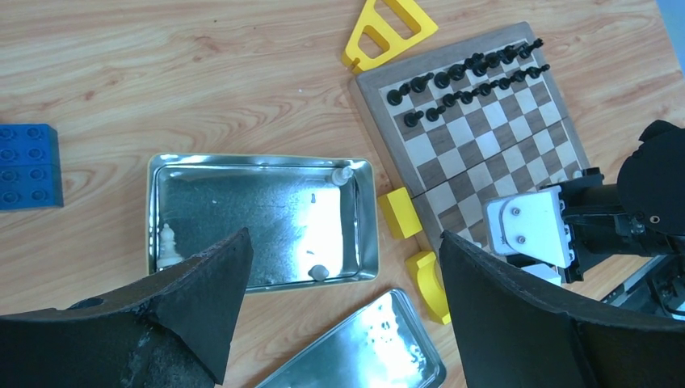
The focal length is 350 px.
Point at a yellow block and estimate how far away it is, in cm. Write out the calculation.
Location: (396, 204)
Edges: (391, 192), (409, 236)
Apparent size = sqrt((409 - 391)**2 + (236 - 192)**2) = 48 px
True size ~ 5.0 cm
Depth = focal length * true size / apparent size = 350 * 5.0 / 48 = 36.5 cm
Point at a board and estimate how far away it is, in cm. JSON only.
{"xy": [497, 149], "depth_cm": 42.5}
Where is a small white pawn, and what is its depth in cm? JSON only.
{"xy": [167, 254], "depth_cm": 29.6}
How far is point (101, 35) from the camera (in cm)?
30.6
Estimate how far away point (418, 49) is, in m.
0.43
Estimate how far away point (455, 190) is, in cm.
39.4
